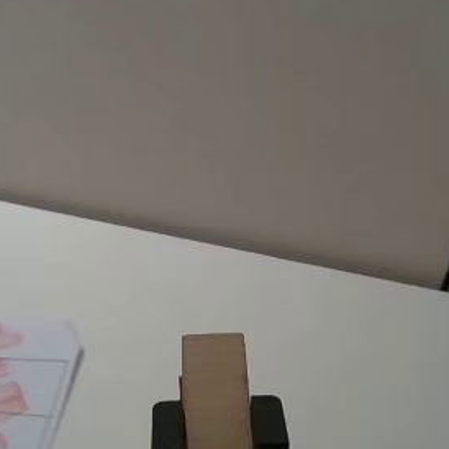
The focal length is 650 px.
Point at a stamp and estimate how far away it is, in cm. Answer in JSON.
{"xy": [213, 394], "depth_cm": 16.8}
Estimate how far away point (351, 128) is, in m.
0.386
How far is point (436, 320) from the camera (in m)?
0.383
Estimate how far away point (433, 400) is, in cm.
34.1
